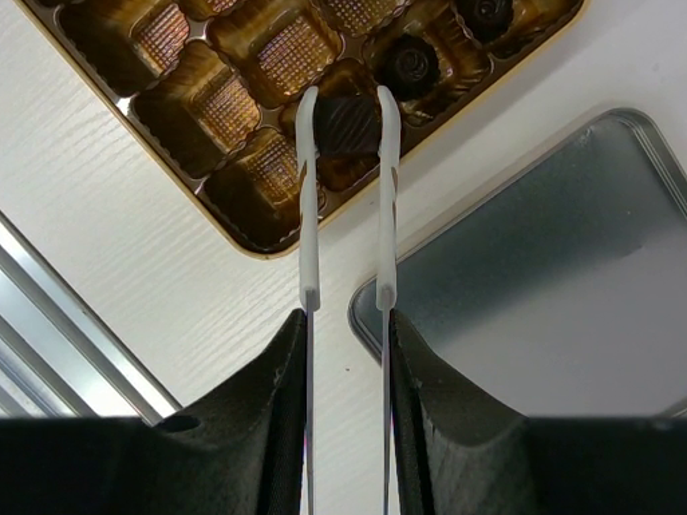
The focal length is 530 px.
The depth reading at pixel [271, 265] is 28.5 centimeters.
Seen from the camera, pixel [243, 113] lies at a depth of 23.1 centimeters.
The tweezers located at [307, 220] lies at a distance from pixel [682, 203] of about 22.4 centimeters.
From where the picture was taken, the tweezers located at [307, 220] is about 15.8 centimeters away.
